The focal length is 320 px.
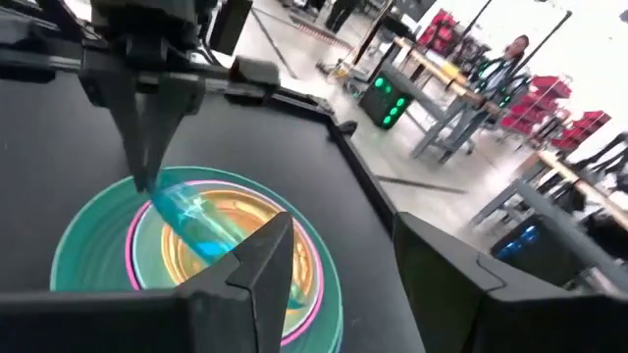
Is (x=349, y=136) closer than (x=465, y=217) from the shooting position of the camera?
Yes

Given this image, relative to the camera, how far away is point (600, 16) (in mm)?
3600

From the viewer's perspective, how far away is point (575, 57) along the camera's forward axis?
3.769 m

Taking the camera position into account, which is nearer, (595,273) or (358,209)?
(358,209)

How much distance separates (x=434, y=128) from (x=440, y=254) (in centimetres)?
333.8

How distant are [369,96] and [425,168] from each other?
101.8 cm

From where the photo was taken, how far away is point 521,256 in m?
2.366

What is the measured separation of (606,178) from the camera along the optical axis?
253.3 centimetres

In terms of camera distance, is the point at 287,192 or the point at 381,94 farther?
the point at 381,94

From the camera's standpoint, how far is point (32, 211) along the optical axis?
0.277 metres

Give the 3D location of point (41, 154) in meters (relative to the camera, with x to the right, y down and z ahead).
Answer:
(-0.279, -0.020, 0.321)

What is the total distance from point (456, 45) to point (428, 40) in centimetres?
32.4

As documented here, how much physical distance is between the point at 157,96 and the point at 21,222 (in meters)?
0.181

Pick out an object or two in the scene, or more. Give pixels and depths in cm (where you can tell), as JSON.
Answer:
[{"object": "pink plate", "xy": [130, 260], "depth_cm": 25.0}, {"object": "amber plate", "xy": [236, 230]}]

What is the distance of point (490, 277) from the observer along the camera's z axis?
0.062 m

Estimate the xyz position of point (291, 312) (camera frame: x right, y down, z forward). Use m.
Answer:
(-0.019, 0.125, 0.284)

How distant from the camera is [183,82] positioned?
21.2cm

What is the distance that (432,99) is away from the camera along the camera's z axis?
3.325 m
